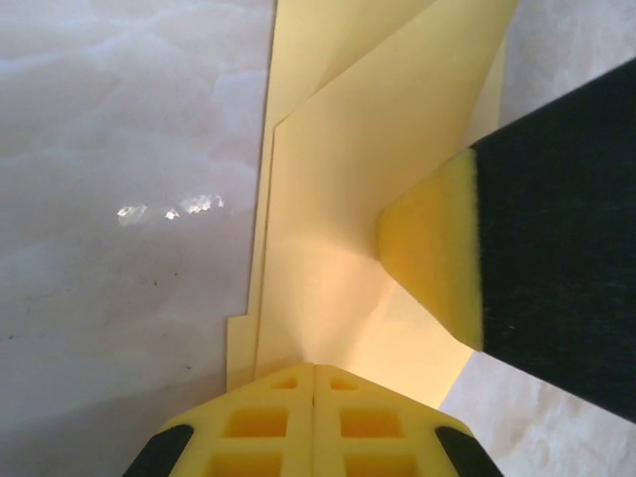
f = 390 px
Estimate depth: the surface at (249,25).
The depth is 8.2 cm.
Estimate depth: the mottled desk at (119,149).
The depth is 7.0 cm.
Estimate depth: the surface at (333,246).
The depth is 9.9 cm.
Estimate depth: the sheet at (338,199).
The depth is 9.9 cm.
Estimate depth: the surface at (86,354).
The depth is 6.9 cm.
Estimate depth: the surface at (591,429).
The depth is 20.9 cm.
